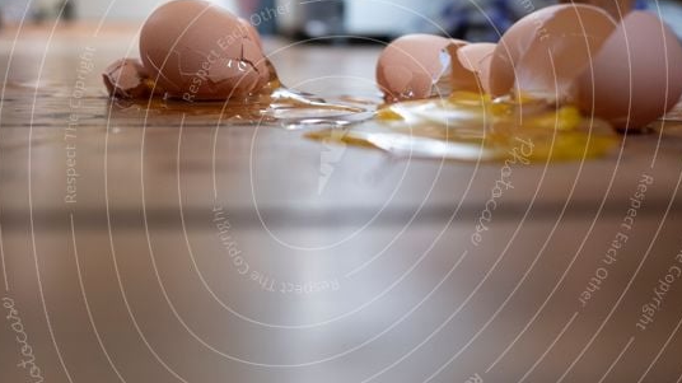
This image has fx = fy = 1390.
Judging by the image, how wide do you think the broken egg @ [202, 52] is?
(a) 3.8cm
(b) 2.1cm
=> (a)
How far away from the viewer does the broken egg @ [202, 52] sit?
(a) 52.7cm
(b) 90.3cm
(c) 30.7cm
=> (a)
